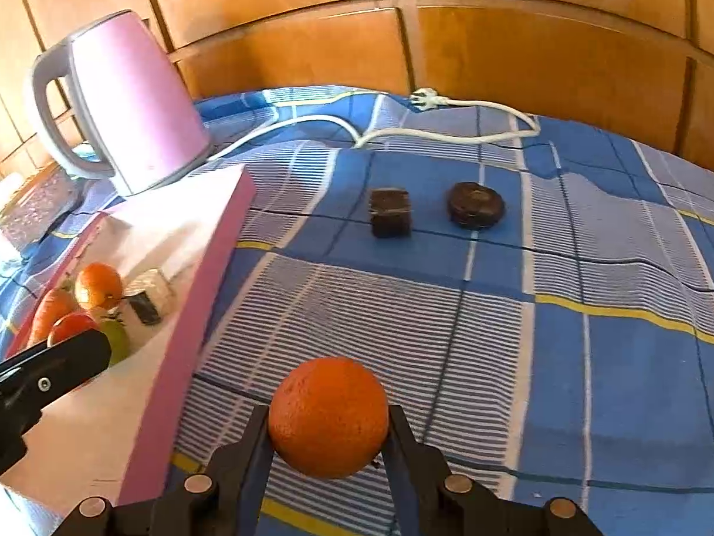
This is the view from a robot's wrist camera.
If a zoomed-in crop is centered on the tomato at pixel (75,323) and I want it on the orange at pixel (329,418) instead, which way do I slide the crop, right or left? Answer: right
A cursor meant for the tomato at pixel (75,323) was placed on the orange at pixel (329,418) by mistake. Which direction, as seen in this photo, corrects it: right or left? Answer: left
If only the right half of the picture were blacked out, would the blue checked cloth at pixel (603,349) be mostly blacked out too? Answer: yes
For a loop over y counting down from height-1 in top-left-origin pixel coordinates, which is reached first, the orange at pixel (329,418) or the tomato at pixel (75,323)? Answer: the orange
